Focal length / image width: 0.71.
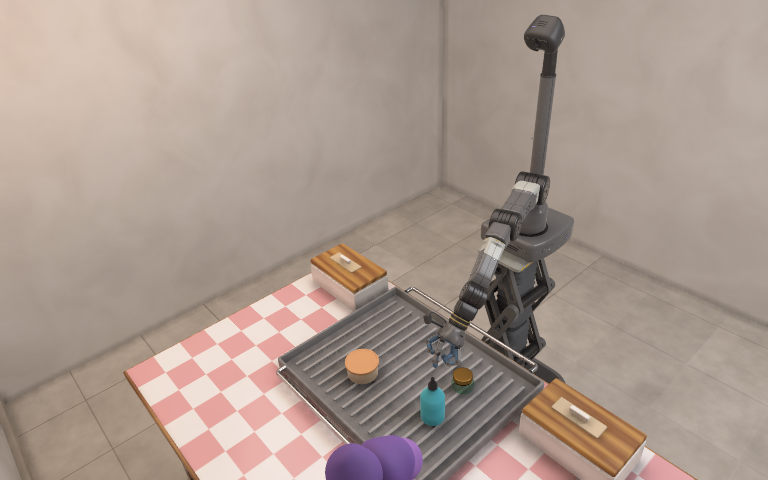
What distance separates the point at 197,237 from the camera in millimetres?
3228

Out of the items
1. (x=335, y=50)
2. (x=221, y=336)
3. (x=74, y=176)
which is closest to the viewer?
(x=221, y=336)

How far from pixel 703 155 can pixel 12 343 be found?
3.709 meters

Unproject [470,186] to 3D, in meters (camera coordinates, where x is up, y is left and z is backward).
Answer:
(0.426, -0.689, -4.357)

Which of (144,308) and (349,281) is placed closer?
(349,281)

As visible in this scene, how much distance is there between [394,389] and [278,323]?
57.3cm

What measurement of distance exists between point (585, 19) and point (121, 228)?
2.809m

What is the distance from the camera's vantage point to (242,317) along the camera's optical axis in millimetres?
2188

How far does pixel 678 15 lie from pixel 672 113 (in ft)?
1.633

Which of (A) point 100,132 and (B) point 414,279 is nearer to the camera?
(A) point 100,132

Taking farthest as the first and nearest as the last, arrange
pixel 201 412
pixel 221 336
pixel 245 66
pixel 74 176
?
pixel 245 66, pixel 74 176, pixel 221 336, pixel 201 412

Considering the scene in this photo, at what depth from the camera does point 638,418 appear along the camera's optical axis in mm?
2579

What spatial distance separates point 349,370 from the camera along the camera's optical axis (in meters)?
1.827

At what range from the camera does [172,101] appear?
2818 millimetres

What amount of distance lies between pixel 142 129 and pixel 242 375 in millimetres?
1520

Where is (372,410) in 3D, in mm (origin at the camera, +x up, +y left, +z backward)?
(-552, 37, -1770)

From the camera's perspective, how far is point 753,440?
2.452m

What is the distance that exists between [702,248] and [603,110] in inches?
38.43

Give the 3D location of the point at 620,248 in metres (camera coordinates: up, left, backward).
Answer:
(-0.055, -1.532, -3.543)

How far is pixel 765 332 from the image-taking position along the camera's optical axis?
3003 millimetres

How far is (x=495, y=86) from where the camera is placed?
3.773 m

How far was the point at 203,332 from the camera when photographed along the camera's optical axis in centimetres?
212.5
